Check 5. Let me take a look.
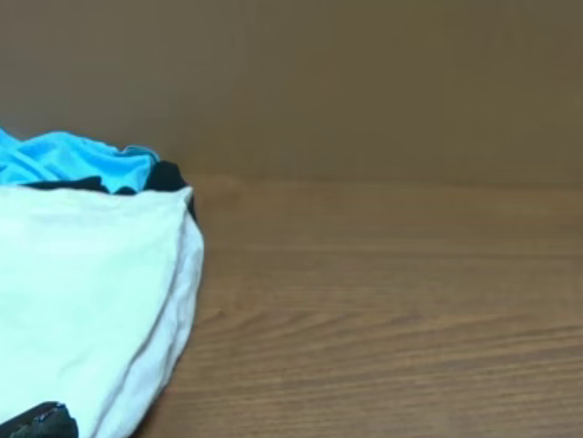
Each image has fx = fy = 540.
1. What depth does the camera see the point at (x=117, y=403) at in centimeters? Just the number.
28.0
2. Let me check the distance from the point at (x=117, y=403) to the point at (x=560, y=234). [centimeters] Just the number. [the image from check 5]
43.8
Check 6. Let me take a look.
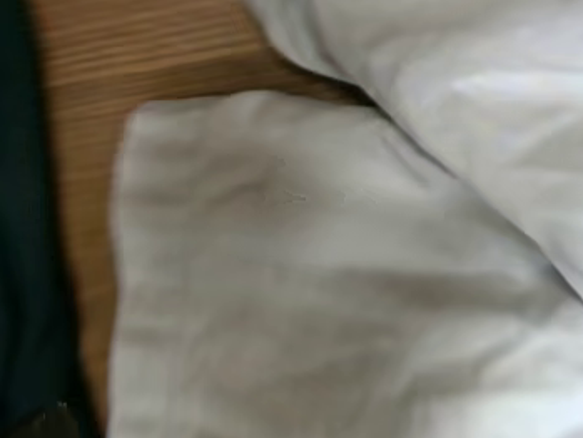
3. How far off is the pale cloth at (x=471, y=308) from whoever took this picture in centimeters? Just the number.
21.0
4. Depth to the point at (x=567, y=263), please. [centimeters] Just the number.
20.0
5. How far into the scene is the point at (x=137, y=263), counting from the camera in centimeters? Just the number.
23.0
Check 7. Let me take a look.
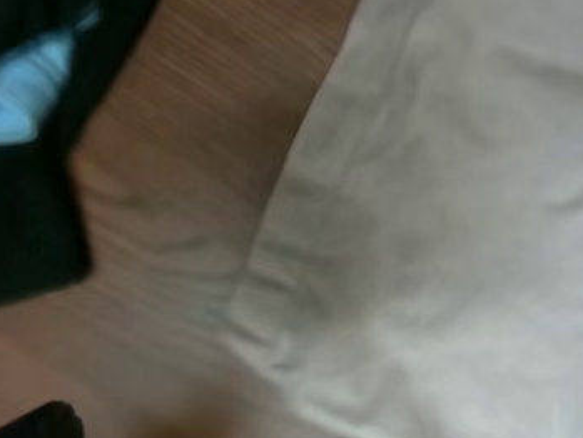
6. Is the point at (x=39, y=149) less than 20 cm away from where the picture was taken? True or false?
false
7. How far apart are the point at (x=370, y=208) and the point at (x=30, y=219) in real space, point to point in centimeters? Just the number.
17.7
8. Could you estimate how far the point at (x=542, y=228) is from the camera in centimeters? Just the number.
24.5
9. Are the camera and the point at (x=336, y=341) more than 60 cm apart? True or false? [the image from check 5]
false
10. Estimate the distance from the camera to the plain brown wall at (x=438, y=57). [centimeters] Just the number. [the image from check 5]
55.0
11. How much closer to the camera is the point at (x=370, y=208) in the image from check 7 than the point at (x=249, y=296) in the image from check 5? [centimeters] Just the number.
15.7
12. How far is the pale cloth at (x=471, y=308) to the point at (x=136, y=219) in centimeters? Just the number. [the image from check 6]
14.0
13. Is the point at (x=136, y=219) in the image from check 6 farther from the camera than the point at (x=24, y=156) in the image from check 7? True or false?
false
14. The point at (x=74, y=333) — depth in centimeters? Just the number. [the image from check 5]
30.9
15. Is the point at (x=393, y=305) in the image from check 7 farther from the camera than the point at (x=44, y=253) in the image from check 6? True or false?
true
